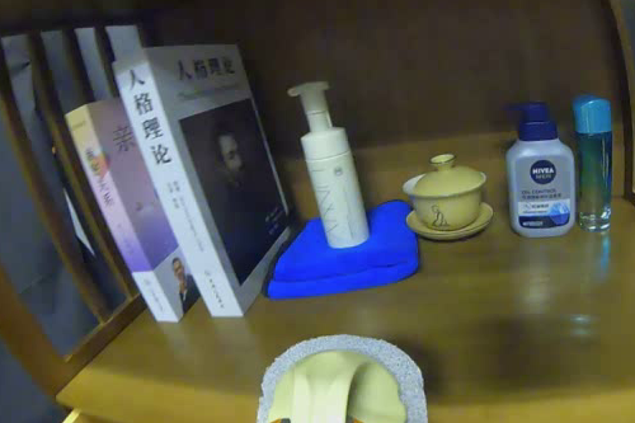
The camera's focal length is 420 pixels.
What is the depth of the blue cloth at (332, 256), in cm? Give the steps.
Real size ≈ 13.7 cm
Edges: (273, 271), (416, 235)
Size in pixels = sqrt((416 - 273)^2 + (271 - 235)^2) = 147 px
Depth = focal length * real size / size in pixels = 420 * 13.7 / 147 = 39.1 cm
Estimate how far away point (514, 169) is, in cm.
33.8
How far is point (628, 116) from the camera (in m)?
0.330
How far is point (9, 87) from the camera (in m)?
0.256
